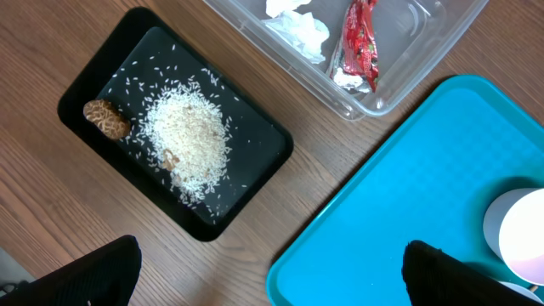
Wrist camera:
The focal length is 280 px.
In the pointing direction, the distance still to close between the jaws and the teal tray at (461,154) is 26.4 centimeters.
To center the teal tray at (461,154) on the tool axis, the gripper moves 25.6 centimeters right and 9.1 centimeters down.
